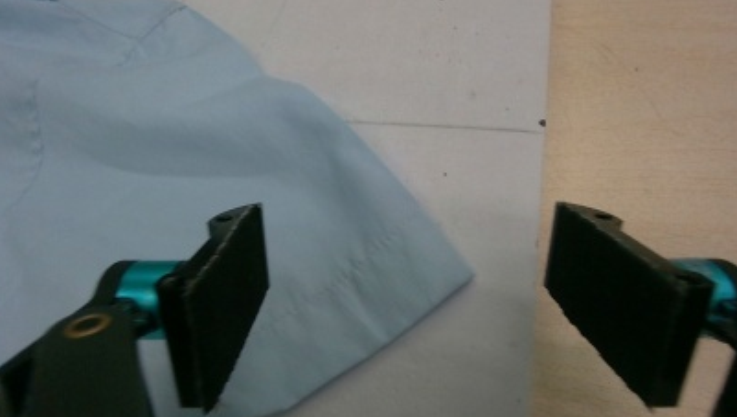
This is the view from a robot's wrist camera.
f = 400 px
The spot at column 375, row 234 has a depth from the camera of 12.1 centimetres.
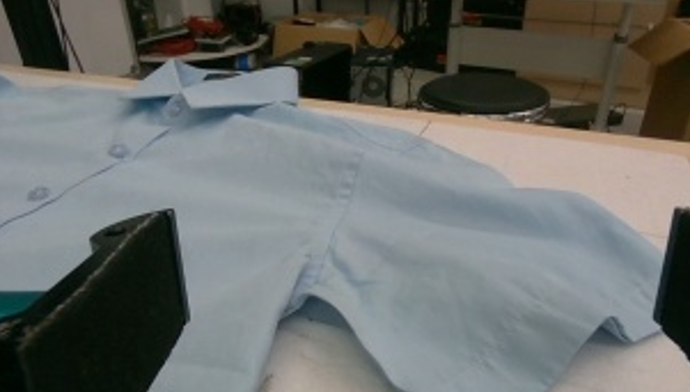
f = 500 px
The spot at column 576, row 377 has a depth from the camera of 18.7 centimetres.
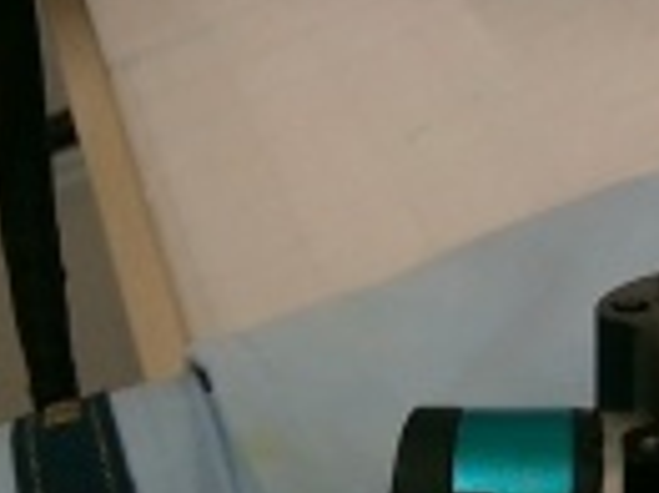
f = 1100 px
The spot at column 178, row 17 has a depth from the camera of 32.2 centimetres.
